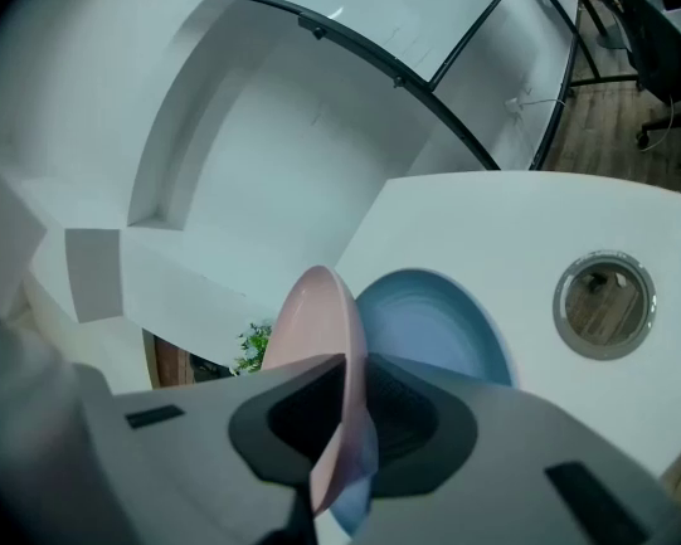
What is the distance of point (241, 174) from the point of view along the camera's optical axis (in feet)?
1.956

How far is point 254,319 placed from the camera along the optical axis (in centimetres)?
57.2

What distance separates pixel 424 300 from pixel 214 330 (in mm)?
747

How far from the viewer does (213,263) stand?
28.28 inches

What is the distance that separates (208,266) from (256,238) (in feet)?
0.818

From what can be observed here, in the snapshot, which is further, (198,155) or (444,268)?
(198,155)

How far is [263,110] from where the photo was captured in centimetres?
51.1

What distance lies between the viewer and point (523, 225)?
0.390 feet

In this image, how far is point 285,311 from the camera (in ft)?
0.832

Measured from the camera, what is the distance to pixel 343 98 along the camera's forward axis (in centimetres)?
51.4

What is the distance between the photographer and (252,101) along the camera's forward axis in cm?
49.1

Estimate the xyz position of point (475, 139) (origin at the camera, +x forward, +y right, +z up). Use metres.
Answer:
(0.331, 0.317, 0.323)

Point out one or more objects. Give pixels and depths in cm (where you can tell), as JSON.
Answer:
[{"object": "pink plate", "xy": [321, 326]}, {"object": "blue plate", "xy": [427, 331], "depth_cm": 15.7}]

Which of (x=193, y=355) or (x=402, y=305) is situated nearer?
(x=402, y=305)

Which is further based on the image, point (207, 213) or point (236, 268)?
point (236, 268)

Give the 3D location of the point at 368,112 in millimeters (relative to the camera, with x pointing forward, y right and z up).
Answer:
(540, 84, 559)

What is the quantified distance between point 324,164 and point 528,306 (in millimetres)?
680

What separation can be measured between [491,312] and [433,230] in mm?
141
